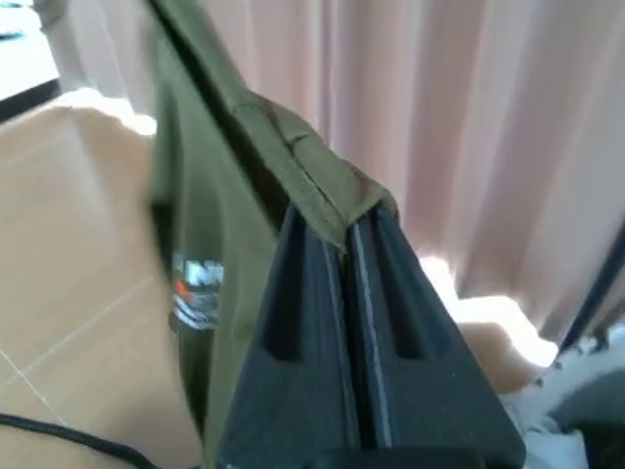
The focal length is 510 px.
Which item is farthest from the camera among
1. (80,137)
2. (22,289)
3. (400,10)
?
(80,137)

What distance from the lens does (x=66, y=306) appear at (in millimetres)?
1217

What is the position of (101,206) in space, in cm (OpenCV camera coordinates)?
(-62.1, -8.2, 145.7)

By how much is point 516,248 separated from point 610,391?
30.3cm

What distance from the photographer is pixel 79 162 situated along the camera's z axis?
1604 millimetres

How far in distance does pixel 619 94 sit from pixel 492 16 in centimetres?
21.2

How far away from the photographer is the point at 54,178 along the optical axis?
1.562 meters

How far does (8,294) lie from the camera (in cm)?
125.3

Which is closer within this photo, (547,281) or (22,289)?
(547,281)

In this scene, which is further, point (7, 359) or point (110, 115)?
point (110, 115)

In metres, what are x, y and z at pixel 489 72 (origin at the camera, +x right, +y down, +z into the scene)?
(0.282, -0.257, 0.802)

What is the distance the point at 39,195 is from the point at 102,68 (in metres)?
0.440

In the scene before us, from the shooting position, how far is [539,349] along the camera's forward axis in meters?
1.057

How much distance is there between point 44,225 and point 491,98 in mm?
1233

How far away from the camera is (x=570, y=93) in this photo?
0.751 m

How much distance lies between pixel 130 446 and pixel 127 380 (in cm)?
14.6

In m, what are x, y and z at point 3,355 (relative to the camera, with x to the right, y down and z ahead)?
(-0.707, 0.277, 1.130)

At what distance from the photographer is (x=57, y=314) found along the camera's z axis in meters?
1.200

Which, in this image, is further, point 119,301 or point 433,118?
point 119,301

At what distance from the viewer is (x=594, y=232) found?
873 mm

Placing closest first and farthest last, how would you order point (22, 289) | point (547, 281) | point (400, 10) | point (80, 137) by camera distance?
point (400, 10) → point (547, 281) → point (22, 289) → point (80, 137)

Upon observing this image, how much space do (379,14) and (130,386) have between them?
0.883 meters

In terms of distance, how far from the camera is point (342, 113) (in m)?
1.016
